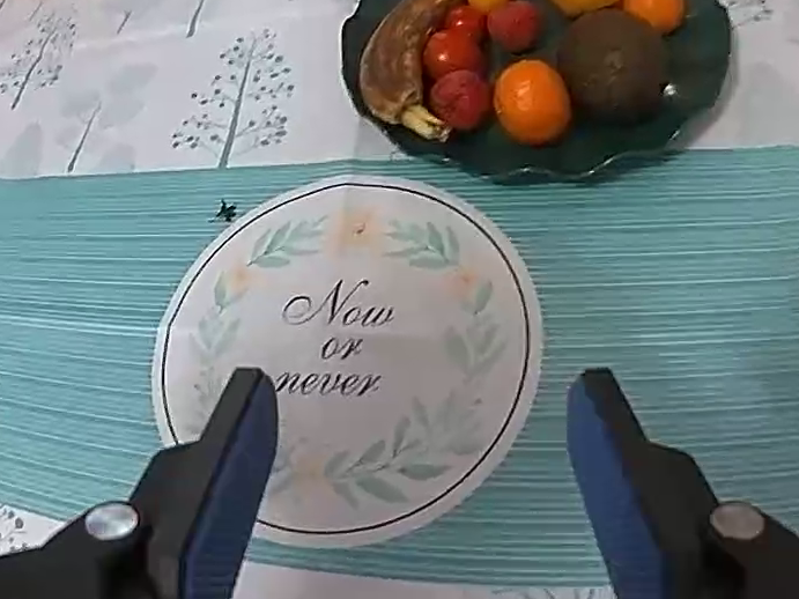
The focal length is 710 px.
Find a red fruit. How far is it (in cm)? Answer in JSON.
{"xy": [460, 96], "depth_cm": 38.3}
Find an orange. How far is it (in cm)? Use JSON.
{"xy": [531, 96], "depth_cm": 36.1}
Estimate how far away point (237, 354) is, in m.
0.352
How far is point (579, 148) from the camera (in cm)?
37.4
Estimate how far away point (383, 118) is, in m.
0.382
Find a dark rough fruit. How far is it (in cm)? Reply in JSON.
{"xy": [614, 65], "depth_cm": 34.9}
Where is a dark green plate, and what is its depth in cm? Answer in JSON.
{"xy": [589, 148], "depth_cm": 37.3}
